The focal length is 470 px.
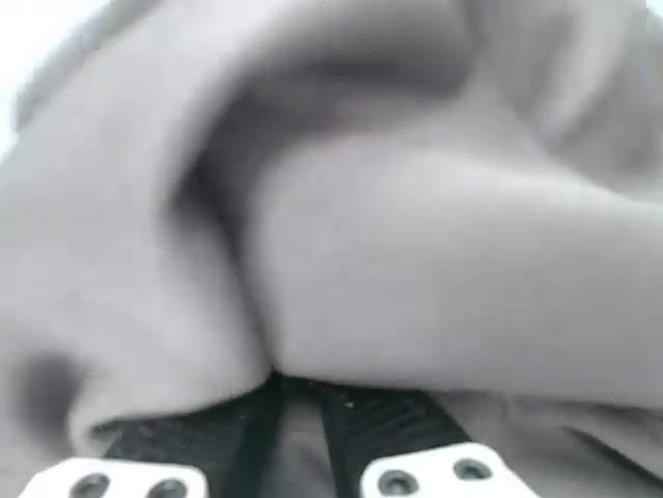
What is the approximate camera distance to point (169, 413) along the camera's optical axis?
11.5 centimetres

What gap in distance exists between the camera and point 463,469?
0.097m

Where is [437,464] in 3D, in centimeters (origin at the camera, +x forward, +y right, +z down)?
(9.5, 2.4, 4.4)

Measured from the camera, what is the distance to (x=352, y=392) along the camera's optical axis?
4.93 inches

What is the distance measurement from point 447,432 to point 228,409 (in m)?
0.053

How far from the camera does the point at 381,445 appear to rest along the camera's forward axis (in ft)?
0.345

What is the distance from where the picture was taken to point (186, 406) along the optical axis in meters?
0.115

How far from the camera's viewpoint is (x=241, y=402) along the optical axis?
0.123 m

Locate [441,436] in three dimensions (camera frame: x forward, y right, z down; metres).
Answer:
(0.107, 0.028, 0.044)

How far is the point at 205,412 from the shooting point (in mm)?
118

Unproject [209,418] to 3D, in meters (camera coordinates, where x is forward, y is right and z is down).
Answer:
(0.115, -0.027, 0.042)

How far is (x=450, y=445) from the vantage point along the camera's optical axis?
0.343 feet

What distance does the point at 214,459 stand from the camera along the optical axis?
0.334ft
